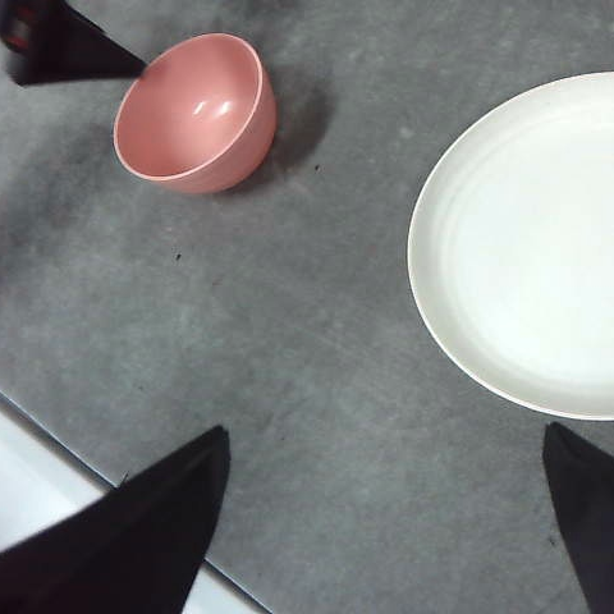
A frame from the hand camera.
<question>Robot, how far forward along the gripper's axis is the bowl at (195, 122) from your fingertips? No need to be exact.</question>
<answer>37 centimeters</answer>
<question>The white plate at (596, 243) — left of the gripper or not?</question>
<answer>no</answer>
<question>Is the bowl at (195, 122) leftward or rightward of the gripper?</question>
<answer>left</answer>
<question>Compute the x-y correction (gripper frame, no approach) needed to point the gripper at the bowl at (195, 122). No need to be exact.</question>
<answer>15 centimeters left; 4 centimeters up</answer>
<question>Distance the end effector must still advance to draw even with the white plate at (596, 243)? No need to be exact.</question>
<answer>21 centimeters</answer>
